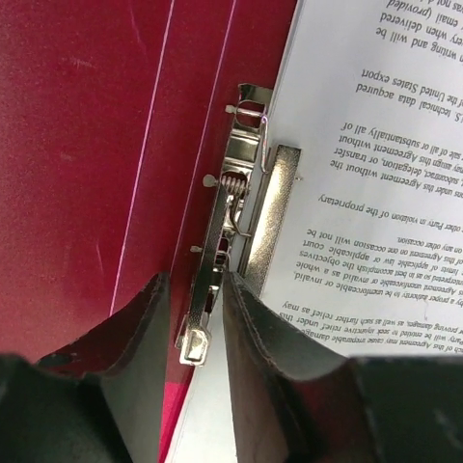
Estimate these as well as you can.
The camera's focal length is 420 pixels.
Question: How far does the metal clip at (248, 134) sit from the gripper fingertips in mm? Tell me briefly.
Answer: Around 54 mm to the metal clip.

